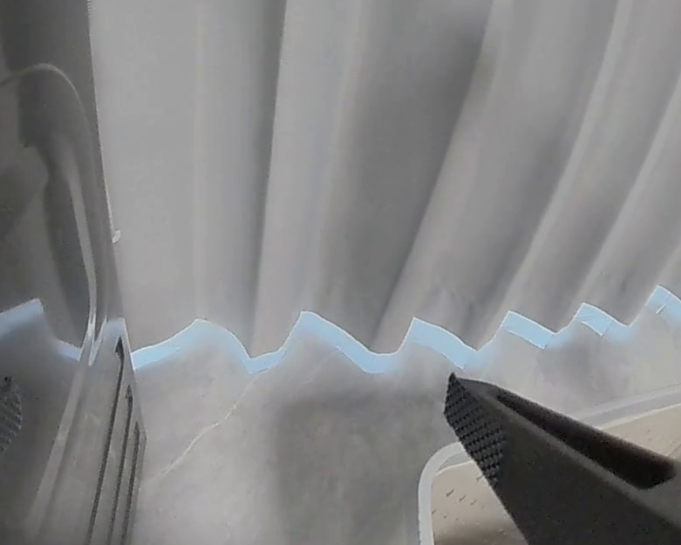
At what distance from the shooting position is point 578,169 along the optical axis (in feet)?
2.07

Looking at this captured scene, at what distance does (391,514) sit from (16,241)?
62.0cm

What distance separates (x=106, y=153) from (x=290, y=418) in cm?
48.6

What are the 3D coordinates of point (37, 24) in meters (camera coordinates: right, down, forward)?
(-0.150, -0.121, 0.171)

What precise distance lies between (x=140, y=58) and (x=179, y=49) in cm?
5.4

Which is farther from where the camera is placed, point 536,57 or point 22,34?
point 536,57

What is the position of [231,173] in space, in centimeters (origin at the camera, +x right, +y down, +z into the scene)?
(-14.3, -13.0, 58.4)

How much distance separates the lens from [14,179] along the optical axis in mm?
174

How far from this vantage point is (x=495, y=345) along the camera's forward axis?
917mm

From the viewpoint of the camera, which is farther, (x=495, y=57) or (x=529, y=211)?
(x=529, y=211)

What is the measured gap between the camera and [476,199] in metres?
0.69

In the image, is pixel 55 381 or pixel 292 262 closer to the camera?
pixel 55 381

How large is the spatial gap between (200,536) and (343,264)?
1.478 ft

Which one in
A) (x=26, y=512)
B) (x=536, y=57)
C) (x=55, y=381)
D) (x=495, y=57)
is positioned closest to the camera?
(x=26, y=512)

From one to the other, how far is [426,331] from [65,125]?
0.77 metres

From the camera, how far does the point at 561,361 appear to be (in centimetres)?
90.9

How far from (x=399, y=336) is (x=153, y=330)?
41.4cm

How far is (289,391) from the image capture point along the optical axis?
75.9 centimetres

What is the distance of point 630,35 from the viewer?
58.6 centimetres

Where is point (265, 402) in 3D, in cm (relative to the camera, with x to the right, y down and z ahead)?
(-11.3, 21.1, 73.2)

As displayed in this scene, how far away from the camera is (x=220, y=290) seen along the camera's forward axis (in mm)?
731

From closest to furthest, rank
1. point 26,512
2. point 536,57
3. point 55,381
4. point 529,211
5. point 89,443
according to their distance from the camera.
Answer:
1. point 26,512
2. point 55,381
3. point 89,443
4. point 536,57
5. point 529,211

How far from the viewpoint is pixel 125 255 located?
0.58 metres
